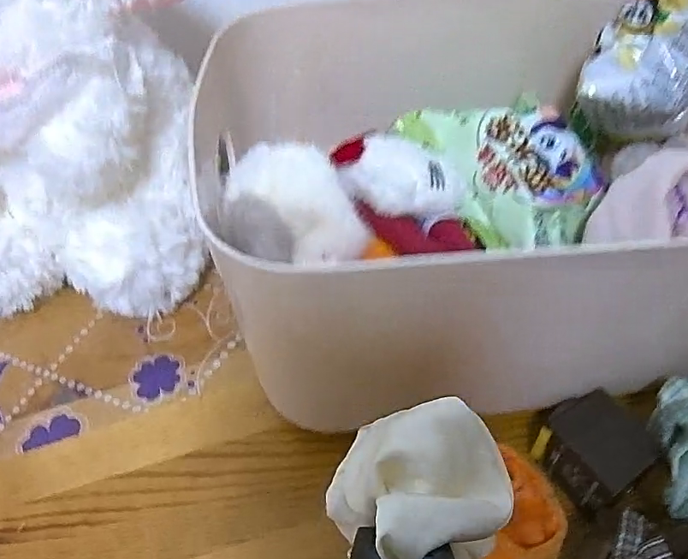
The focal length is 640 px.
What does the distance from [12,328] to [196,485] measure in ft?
0.551

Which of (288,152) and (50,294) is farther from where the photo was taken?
(50,294)

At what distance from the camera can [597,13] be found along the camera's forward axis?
0.325m

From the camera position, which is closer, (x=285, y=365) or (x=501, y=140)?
(x=285, y=365)

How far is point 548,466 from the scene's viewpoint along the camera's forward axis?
25.3cm

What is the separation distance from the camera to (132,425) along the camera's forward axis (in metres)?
0.290

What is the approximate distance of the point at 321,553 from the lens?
23.8cm

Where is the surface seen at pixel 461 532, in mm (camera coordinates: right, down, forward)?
(23, 49, 116)

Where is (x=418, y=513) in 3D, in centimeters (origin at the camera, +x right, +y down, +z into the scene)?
(1.4, 4.4, 11.6)

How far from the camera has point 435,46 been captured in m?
0.335

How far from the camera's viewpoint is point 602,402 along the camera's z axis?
24.8cm

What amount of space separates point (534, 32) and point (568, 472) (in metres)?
0.239

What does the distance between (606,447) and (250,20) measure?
0.849 ft

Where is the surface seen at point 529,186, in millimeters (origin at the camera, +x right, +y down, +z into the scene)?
(85, -45, 289)

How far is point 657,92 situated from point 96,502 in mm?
319

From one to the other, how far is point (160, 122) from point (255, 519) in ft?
0.624

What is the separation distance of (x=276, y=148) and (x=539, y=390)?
0.497ft

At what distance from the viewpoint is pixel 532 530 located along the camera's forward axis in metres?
0.228

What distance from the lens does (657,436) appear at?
9.09 inches

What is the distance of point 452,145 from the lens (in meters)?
0.315
